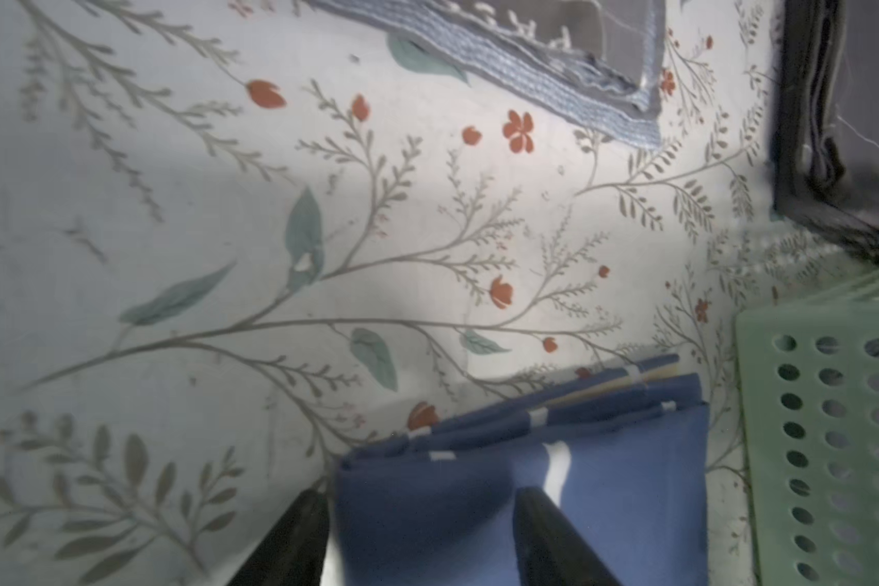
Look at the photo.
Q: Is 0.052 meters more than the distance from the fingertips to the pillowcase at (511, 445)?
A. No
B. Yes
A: B.
